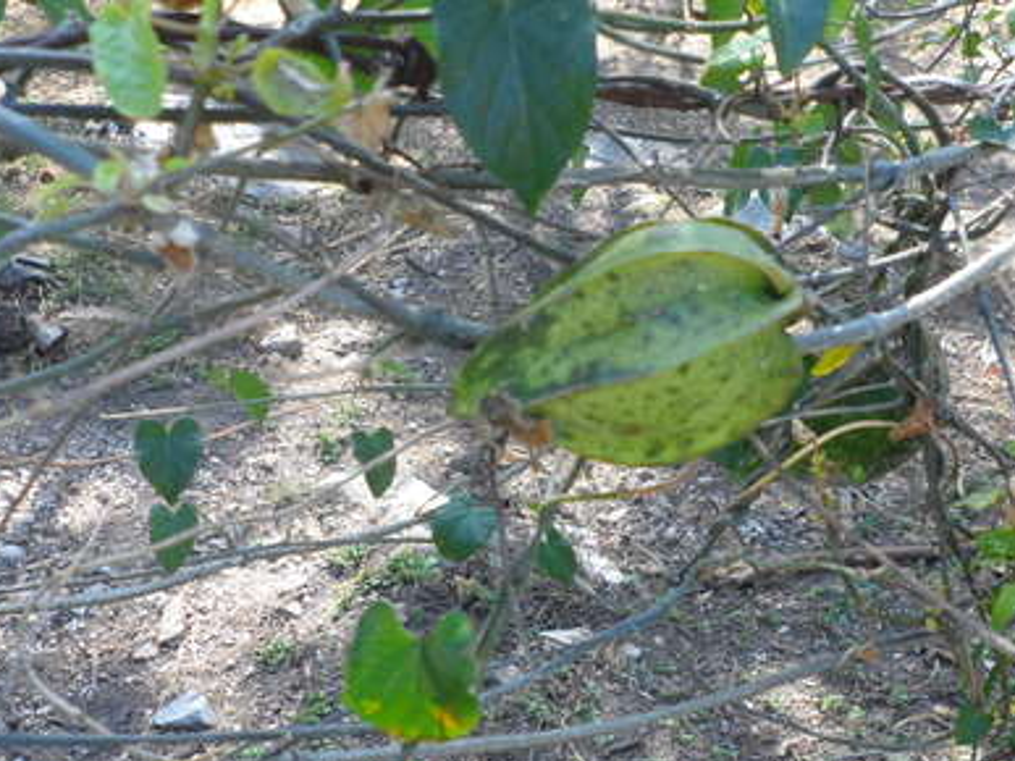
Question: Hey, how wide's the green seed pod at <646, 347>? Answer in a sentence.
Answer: It measures about 65 mm.

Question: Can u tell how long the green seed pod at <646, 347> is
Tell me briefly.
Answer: 101 mm, roughly.

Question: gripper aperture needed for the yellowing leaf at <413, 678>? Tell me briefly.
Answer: Just about 40 mm.

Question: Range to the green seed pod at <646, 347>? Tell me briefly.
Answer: Approximately 600 mm.

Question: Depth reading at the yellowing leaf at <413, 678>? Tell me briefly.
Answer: 626 mm from the camera.

